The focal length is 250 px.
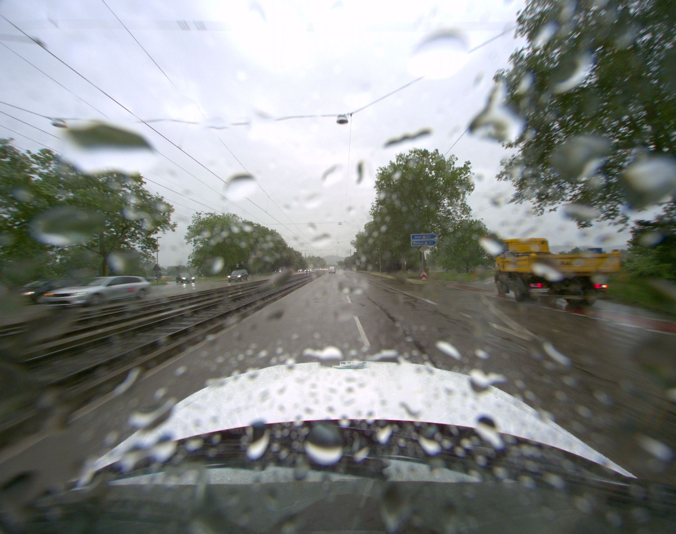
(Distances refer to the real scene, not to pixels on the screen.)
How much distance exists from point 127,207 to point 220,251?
28378 mm

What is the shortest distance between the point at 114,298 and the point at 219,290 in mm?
7187

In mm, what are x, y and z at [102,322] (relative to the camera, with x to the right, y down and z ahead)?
(-8398, 1987, 8859)

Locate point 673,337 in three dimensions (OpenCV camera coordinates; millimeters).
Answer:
(7026, 1509, 5375)

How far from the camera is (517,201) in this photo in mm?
19109

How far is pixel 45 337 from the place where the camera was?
701 cm

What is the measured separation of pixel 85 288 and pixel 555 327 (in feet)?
63.0

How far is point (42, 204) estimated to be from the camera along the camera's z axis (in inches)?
703

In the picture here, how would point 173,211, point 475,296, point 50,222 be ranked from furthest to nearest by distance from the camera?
1. point 173,211
2. point 50,222
3. point 475,296

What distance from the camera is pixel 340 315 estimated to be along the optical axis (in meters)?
7.96

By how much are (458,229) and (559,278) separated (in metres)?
25.3

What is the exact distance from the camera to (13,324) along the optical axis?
27.5ft

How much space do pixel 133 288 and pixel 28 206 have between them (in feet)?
51.0

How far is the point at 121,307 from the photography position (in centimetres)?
1105

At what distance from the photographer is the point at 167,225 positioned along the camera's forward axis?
102 feet

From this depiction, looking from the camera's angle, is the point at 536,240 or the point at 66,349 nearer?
the point at 66,349

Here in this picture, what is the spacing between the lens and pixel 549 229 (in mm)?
8902

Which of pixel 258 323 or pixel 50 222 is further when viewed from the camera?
pixel 50 222

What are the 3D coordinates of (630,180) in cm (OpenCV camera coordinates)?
(1630, -476, 1431)

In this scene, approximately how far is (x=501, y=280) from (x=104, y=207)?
3185 cm

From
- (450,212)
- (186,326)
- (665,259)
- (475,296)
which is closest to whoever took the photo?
(186,326)

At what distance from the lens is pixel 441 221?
3402cm

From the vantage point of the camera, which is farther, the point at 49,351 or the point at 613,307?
the point at 613,307
